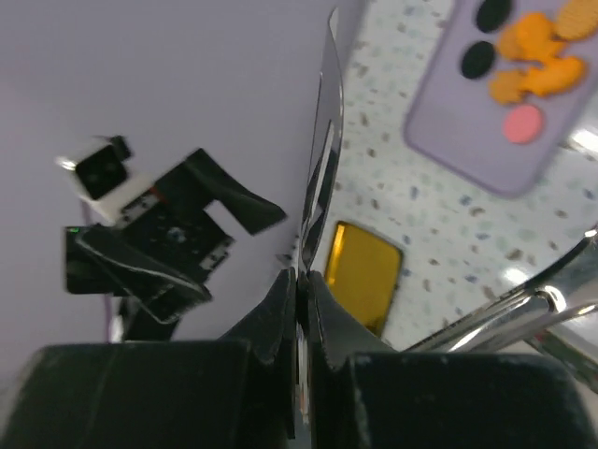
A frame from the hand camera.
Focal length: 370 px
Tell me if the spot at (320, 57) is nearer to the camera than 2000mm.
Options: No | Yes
Yes
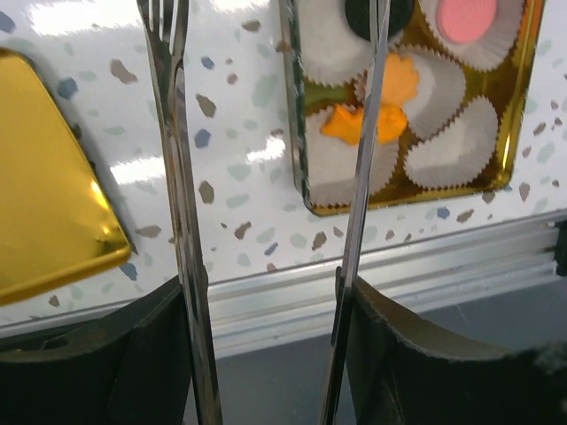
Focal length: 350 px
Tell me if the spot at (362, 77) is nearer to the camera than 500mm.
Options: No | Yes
Yes
